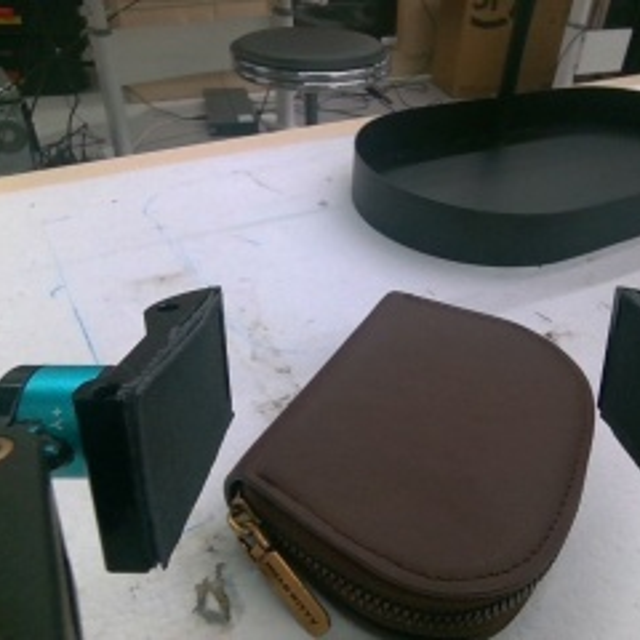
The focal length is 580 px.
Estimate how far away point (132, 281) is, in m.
0.270
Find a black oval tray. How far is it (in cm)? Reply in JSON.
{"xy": [513, 180], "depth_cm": 38.0}
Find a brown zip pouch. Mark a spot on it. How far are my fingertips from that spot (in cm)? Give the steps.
Where the fingertips would meet: pixel (414, 358), depth ≈ 11.4 cm
Brown zip pouch: pixel (401, 489), depth ≈ 15.1 cm
Forward = object depth - fingertip depth = 15.1 - 11.4 = 3.7 cm
Right of the fingertips ≈ 0.0 cm
Down from the fingertips ≈ 3.7 cm
Straight-line distance = sqrt(forward^2 + right^2 + down^2) = sqrt(3.7^2 + 0.0^2 + 3.7^2) = 5.2 cm
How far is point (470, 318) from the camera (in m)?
0.209
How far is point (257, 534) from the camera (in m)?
0.151
